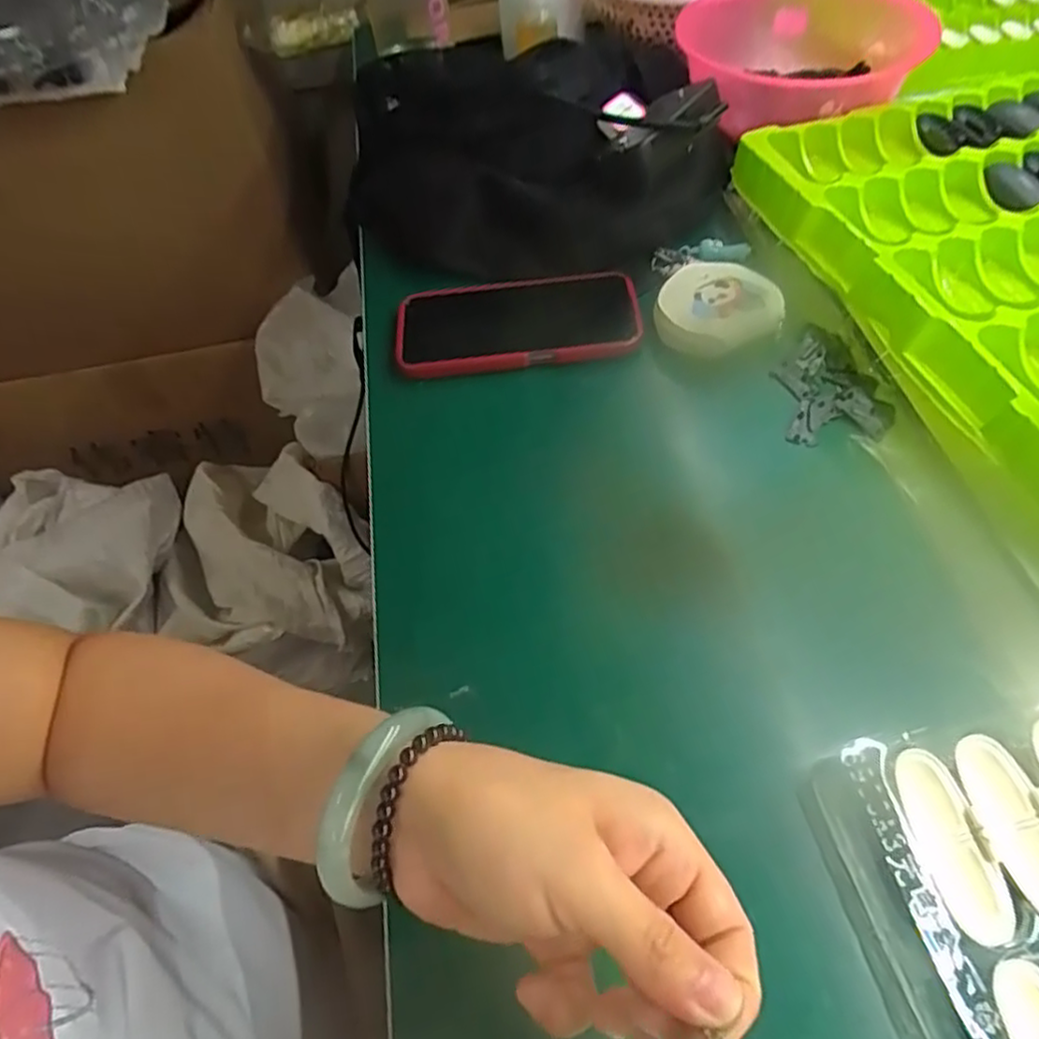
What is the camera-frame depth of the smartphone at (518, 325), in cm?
48.7
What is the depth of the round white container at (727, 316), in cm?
46.5
